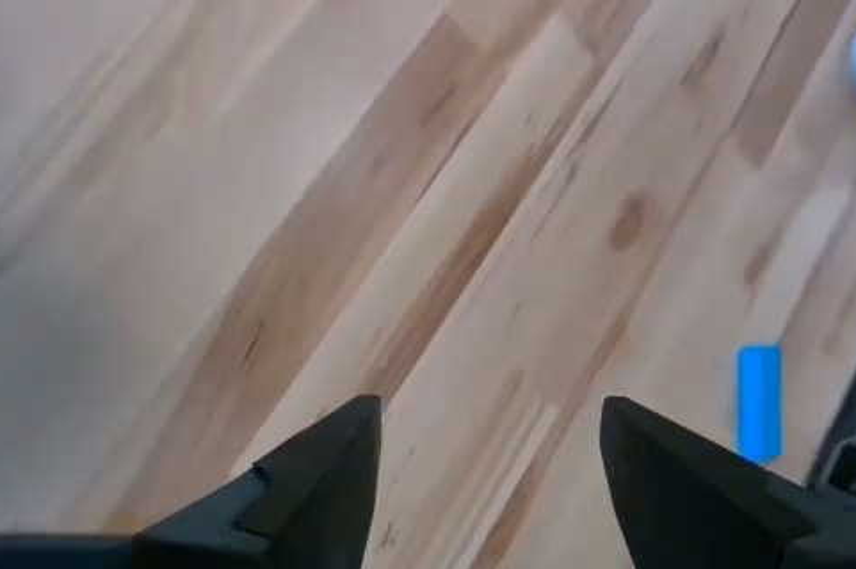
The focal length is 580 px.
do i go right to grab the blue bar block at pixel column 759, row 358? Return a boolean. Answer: True
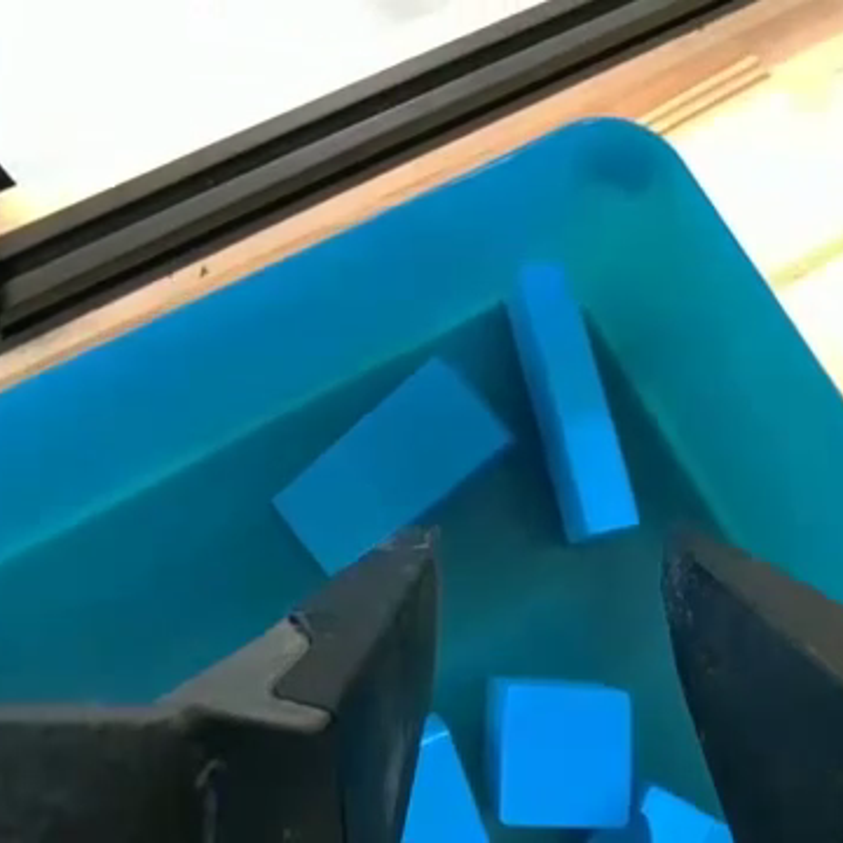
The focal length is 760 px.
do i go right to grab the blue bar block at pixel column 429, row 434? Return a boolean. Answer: False
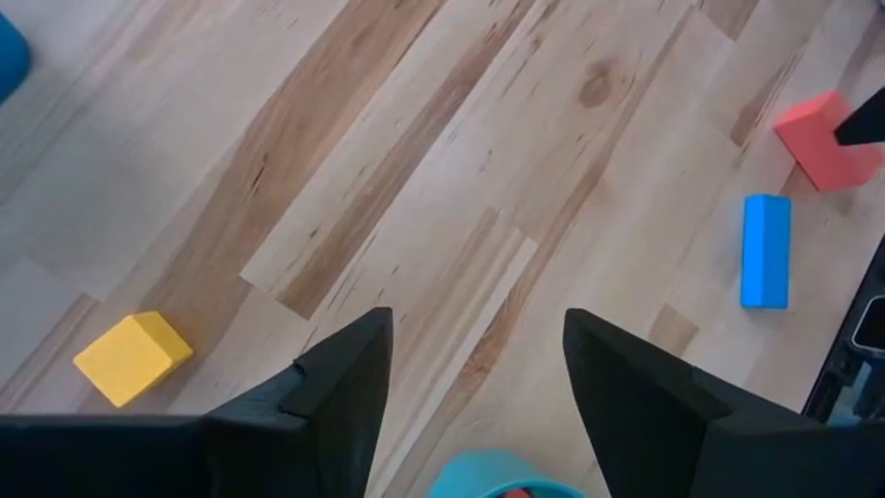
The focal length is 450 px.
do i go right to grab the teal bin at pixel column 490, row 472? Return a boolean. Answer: True
